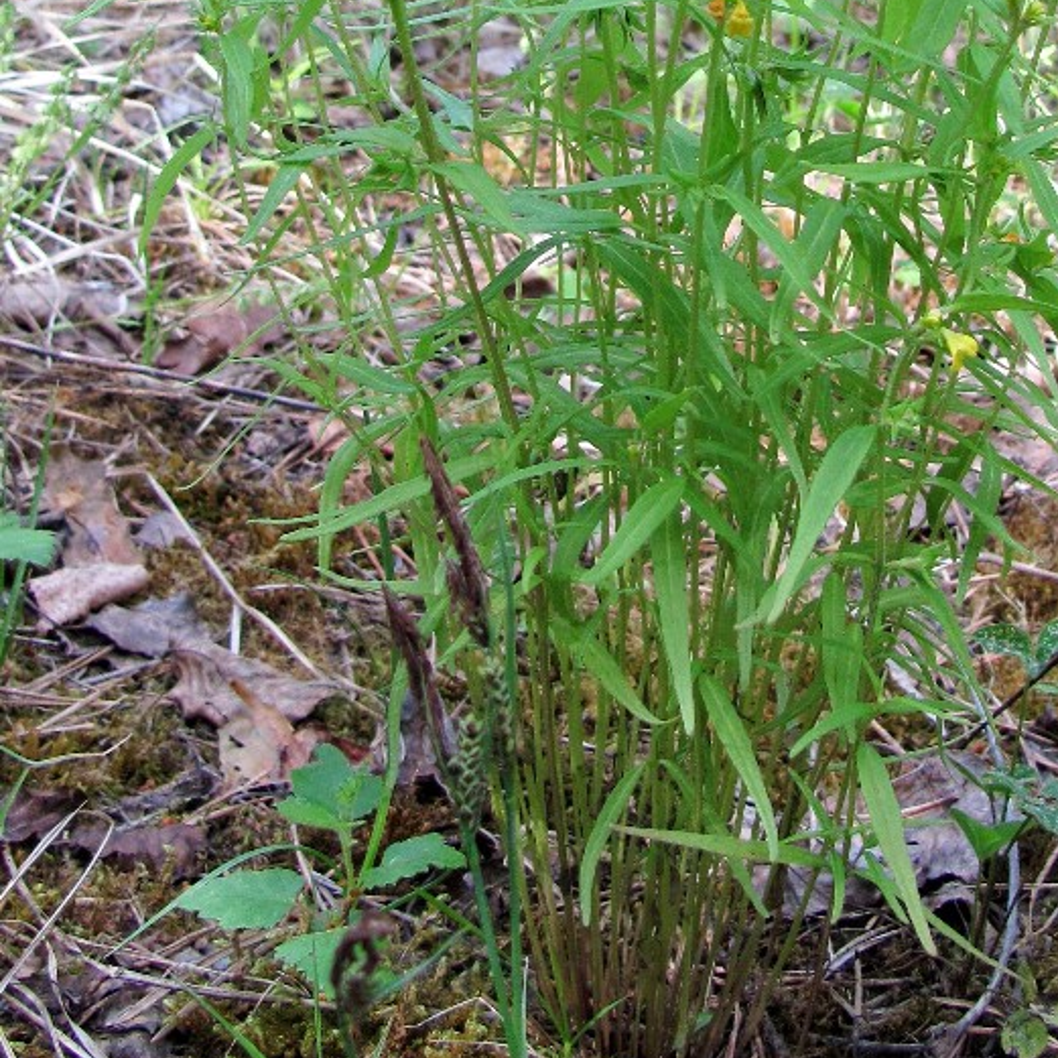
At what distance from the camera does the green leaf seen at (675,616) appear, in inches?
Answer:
18.5 in
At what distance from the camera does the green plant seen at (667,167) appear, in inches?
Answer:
19.2 in
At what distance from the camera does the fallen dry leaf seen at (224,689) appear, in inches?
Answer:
25.9 in
